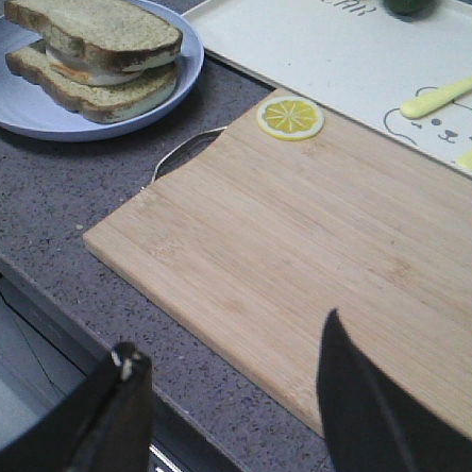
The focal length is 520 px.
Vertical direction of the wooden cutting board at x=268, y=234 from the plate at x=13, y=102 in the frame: down
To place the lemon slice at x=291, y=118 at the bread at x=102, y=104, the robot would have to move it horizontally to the left in the image.
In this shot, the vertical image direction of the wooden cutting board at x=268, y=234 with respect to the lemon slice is down.
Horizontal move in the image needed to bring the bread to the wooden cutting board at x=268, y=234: right.
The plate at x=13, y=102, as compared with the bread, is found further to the left in the image.
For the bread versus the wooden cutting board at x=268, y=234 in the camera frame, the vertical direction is up.
